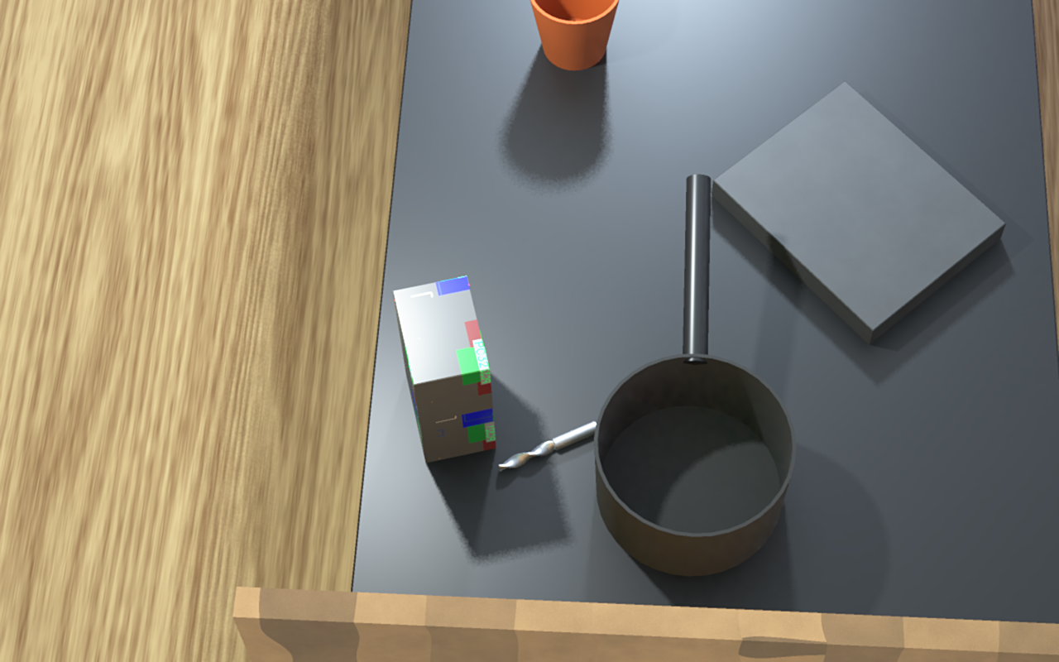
Q: distance between the box at (857,211) and the pot at (693,441)?
Answer:
It comes to 0.28 meters.
Distance of the spot at (704,50) from the lens?
Answer:
2.04 meters or so.
Distance from the spot at (884,198) to the spot at (743,176)?
Answer:
It comes to 0.13 meters.
Compute the depth of the box at (857,211) in camera coordinates.
Answer:
Maybe 1.92 meters.
